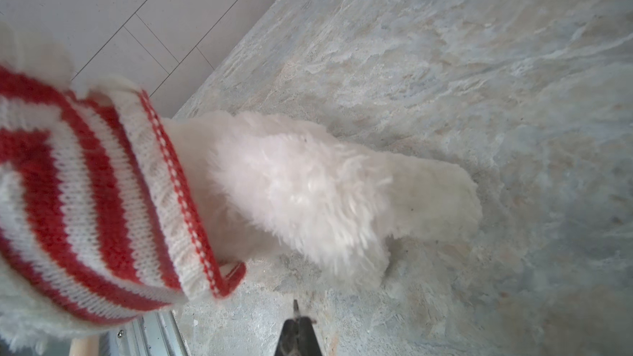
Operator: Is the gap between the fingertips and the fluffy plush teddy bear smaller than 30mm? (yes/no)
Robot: No.
